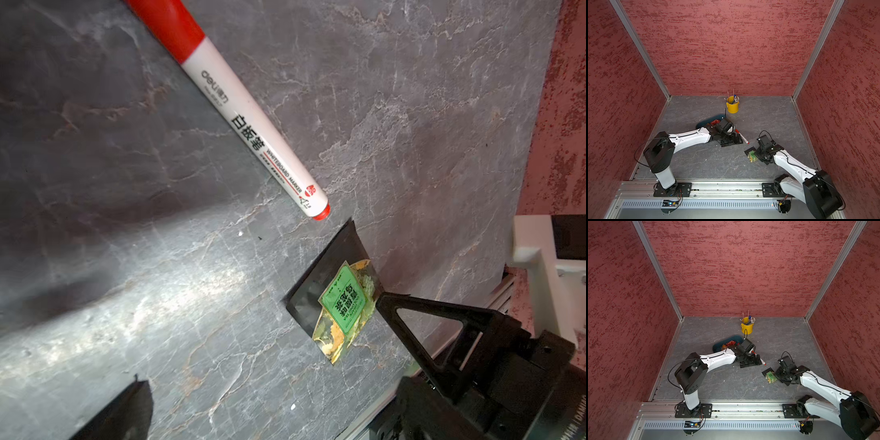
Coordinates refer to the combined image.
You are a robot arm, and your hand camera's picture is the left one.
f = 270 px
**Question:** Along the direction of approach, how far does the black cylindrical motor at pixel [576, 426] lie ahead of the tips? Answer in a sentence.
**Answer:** Moving straight along its axis, the tool tip reaches the level of the black cylindrical motor at pixel [576, 426] after 1 in.

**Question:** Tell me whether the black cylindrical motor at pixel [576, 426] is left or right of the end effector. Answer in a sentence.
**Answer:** With the gripper as reference, the black cylindrical motor at pixel [576, 426] sits to the right.

